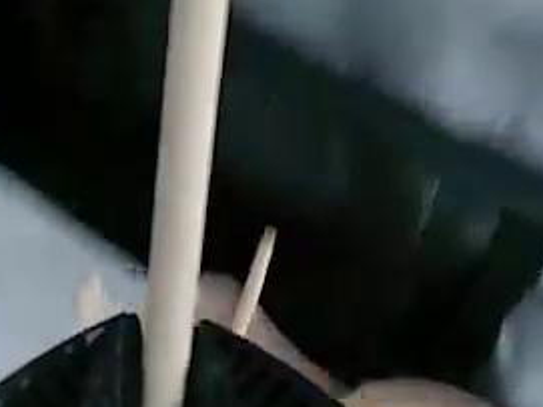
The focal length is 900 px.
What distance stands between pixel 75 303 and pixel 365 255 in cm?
17.7

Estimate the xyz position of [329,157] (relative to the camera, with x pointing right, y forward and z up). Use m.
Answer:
(0.033, 0.519, 0.026)

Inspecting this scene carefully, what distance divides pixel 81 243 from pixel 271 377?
0.452 m

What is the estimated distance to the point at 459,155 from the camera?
46.7cm

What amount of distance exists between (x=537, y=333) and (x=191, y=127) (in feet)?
1.530

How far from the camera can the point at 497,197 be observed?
0.485 meters

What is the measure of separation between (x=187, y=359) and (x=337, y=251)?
43.8 centimetres

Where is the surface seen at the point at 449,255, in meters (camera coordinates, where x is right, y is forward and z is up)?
(0.103, 0.528, -0.030)

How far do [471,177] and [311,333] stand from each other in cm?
19.3

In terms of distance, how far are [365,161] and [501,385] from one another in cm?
17.5

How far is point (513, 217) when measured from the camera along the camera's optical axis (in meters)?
0.494

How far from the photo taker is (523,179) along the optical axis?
1.500 ft

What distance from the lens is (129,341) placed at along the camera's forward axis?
12.5 centimetres

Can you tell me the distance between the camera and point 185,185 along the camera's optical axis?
0.118 meters

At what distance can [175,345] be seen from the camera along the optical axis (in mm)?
126

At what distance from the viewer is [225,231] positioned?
60.1cm

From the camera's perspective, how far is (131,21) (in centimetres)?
55.3

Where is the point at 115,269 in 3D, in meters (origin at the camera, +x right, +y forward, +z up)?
(-0.095, 0.545, -0.040)
